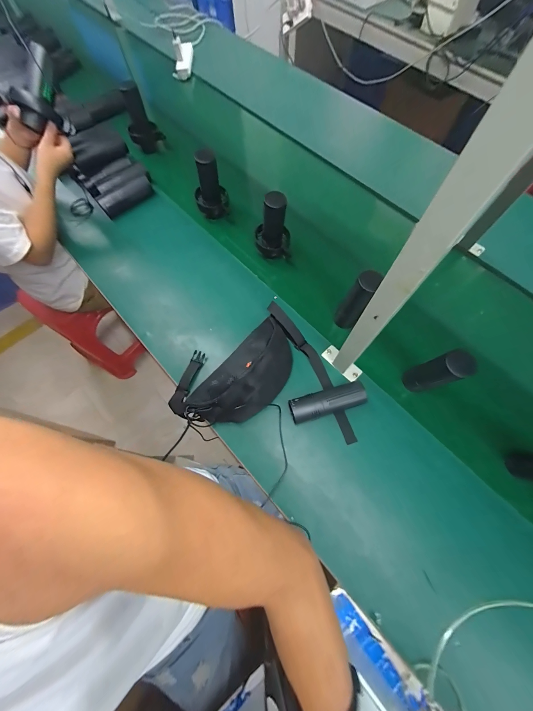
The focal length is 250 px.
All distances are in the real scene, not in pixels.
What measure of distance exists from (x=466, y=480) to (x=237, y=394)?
506 mm

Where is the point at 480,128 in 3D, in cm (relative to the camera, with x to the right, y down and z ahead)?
(14.9, -15.6, 17.6)

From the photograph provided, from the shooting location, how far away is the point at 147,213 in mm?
820

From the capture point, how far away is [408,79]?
1316 millimetres

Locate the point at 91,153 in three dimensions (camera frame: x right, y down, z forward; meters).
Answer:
(-0.533, -0.615, 0.798)

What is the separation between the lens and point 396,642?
1.330ft

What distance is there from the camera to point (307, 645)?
0.694ft

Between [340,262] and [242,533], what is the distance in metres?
0.950

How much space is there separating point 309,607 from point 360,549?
1.134 feet

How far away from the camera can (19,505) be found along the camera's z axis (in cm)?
11.2

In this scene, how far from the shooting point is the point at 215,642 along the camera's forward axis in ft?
1.419

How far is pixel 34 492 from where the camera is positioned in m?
0.116

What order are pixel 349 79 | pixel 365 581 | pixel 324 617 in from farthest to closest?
pixel 349 79, pixel 365 581, pixel 324 617

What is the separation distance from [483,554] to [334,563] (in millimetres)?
261

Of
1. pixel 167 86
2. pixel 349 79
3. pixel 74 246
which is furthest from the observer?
pixel 349 79

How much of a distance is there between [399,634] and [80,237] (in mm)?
1204

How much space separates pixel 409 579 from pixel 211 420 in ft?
1.551

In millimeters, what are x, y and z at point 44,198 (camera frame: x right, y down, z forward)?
(-604, -424, 707)

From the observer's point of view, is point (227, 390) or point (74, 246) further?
point (74, 246)

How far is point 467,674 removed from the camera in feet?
2.082

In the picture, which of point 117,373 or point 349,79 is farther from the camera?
point 349,79

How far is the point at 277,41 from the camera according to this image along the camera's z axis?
5.305 ft
